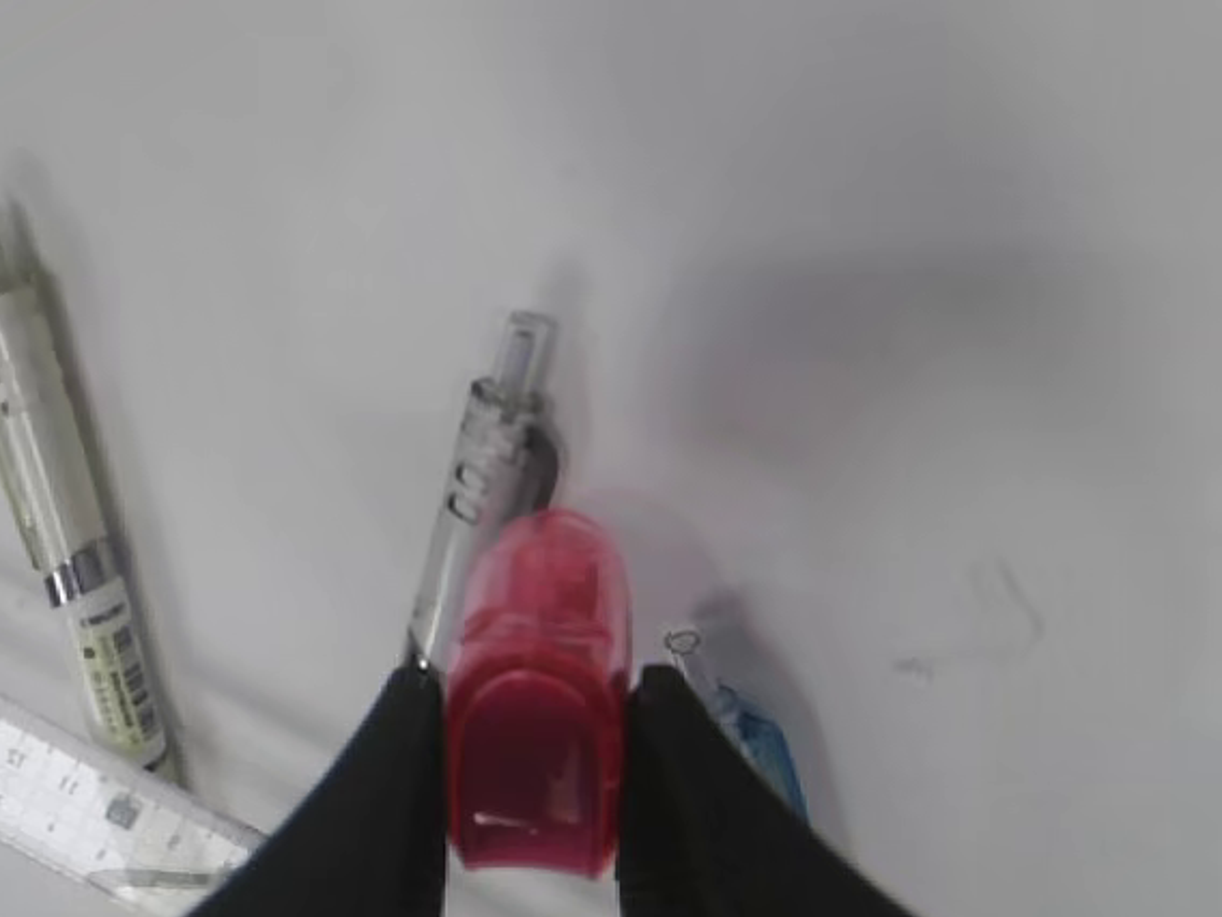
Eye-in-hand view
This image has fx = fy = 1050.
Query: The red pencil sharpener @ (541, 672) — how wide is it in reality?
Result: 18 mm
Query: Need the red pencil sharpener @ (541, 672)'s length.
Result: 41 mm
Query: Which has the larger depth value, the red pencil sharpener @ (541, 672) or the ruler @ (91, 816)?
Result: the ruler
